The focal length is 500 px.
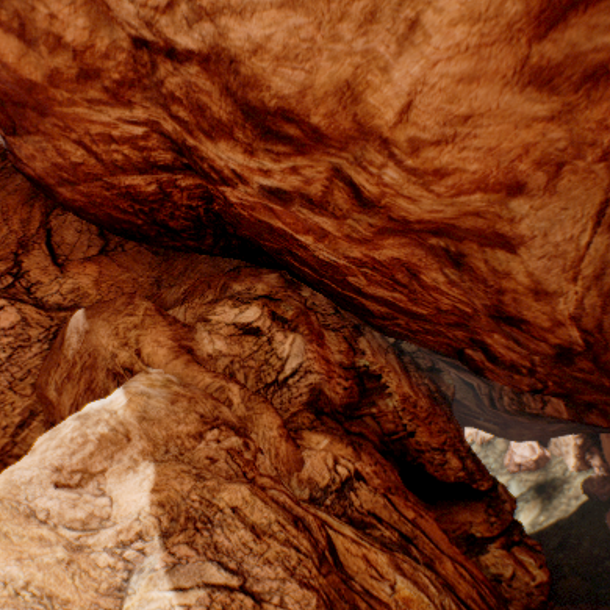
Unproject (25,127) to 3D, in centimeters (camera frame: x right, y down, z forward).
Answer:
(-791, -503, 1329)

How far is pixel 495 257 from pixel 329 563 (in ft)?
19.9

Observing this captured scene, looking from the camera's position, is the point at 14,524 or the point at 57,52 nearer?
the point at 14,524

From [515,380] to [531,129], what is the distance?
784 cm

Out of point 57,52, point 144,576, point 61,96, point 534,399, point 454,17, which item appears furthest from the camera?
point 534,399

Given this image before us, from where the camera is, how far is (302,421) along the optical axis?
480 inches

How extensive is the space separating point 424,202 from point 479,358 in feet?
20.6

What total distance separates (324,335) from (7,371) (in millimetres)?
9252

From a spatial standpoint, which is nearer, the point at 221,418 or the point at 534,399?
the point at 221,418

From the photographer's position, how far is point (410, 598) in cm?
815

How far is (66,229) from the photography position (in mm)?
17353

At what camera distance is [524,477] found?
34.8 m

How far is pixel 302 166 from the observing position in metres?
9.77

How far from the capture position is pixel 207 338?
13.2m

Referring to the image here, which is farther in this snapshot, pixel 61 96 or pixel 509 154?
pixel 61 96

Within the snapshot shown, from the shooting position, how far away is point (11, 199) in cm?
1720

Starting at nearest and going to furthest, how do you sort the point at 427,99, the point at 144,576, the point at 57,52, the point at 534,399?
the point at 144,576
the point at 427,99
the point at 57,52
the point at 534,399

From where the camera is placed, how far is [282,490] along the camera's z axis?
9.56 m

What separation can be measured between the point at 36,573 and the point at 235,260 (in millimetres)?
13047

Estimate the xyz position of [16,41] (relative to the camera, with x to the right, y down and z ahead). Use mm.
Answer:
(-6064, -5534, 9812)

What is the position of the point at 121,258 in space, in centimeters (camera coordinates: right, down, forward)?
(-686, -172, 1789)

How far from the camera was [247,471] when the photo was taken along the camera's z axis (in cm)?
969

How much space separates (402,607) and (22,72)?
501 inches
